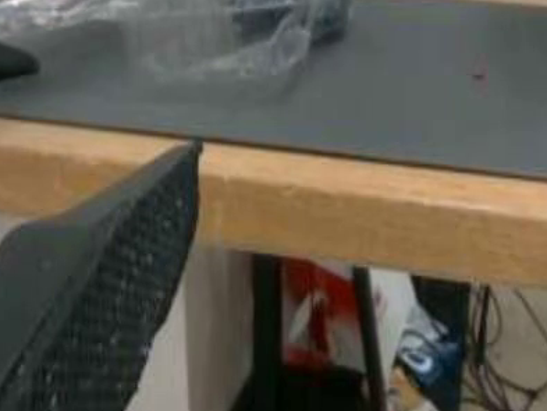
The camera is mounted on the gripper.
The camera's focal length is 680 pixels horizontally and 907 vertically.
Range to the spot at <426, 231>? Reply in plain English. Maybe 24.1cm.
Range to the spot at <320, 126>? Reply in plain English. Maybe 30.2cm.
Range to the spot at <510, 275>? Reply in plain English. Maybe 23.5cm.
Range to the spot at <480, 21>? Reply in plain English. Maybe 52.4cm.
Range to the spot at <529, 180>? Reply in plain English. Maybe 25.1cm.
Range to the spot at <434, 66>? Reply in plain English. Maybe 39.7cm.
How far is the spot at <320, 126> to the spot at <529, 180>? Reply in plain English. Straight line: 9.5cm.
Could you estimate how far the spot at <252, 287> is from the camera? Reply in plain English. The camera is 137.5cm from the spot at <252, 287>.
